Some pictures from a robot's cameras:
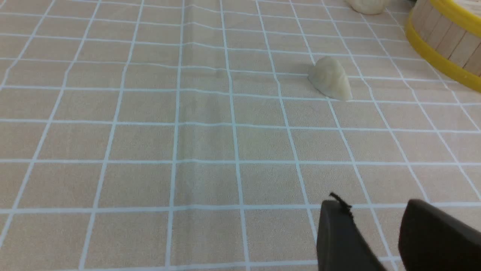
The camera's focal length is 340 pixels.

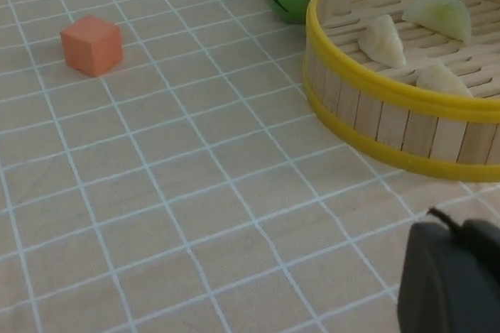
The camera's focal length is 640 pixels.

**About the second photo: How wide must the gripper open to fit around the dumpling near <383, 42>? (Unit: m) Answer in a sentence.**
Measured across, the dumpling near <383, 42> comes to 0.029 metres.

